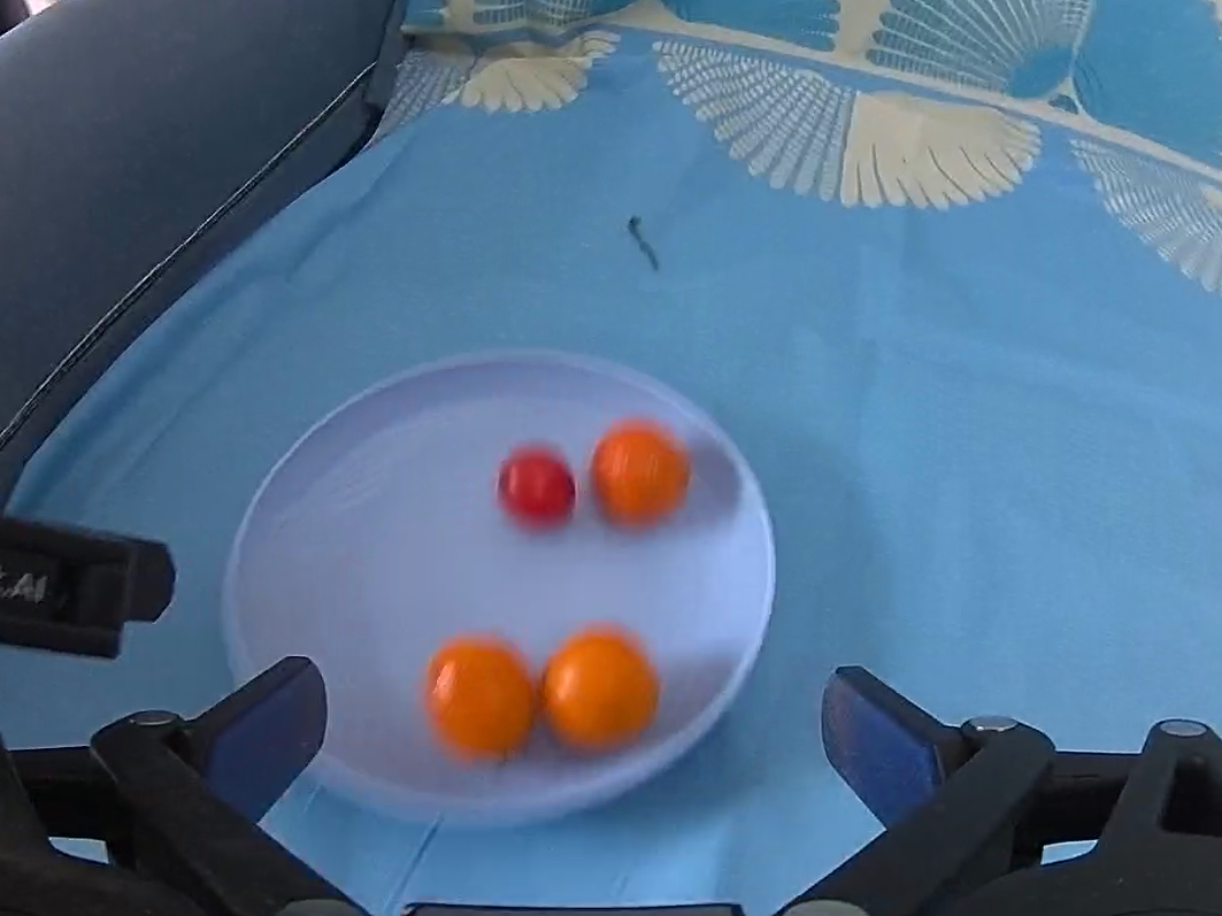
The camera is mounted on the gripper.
<question>Teleop here, how wide is the red tomato so I can set the jaws? [meters] Number only.</question>
<answer>0.030</answer>
<question>Measure how far the red tomato at pixel column 536, row 485 and the pale blue plate at pixel column 263, row 575 are from each other. [meters] Number only.</question>
<answer>0.107</answer>
